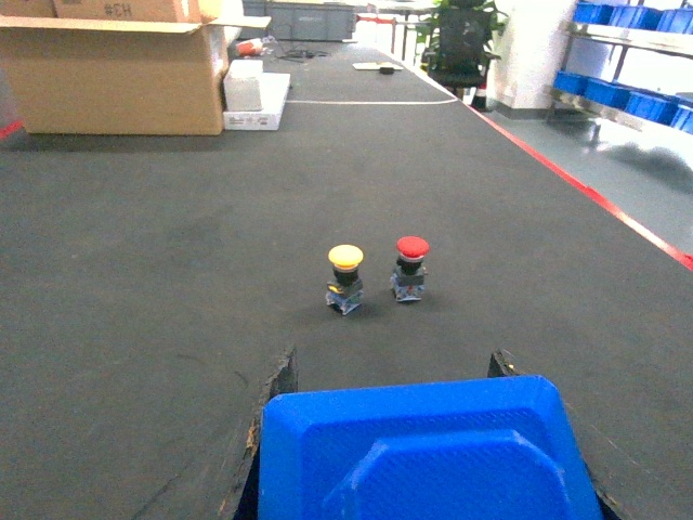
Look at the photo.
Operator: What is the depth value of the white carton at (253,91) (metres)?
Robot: About 1.093 metres
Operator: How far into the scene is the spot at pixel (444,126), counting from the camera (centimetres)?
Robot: About 124.0 centimetres
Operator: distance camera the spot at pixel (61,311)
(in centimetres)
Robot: About 51.8 centimetres
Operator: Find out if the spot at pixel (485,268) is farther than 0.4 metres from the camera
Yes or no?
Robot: Yes
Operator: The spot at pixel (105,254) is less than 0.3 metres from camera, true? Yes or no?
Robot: No
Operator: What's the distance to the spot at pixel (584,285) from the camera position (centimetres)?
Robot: About 60.4 centimetres
